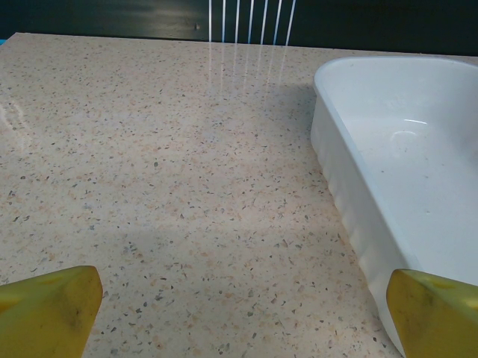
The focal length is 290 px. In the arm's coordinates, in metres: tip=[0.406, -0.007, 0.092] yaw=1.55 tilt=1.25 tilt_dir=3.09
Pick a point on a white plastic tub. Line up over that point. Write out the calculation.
White plastic tub: at (396, 124)
Where the gripper would land: (229, 351)
Error right in the picture ≈ 0.156 m
Error up in the picture ≈ 0.197 m
Picture right, in the arm's axes = (cos(yaw), sin(yaw)) = (cos(1.55), sin(1.55)) = (0.021, 1.000)
Picture up, in the arm's axes = (-sin(yaw), cos(yaw)) = (-1.000, 0.021)
Move = error right · picture right + error up · picture up = 0.156 · (0.021, 1.000) + 0.197 · (-1.000, 0.021) = (-0.194, 0.160) m
Goal = tip + move = (0.406, -0.007) + (-0.194, 0.160) = (0.212, 0.153) m
Length of the move = √((-0.194)² + 0.160²) = 0.251 m
Already lined up (within 0.02 m)? 0.251 ≥ 0.02, so no
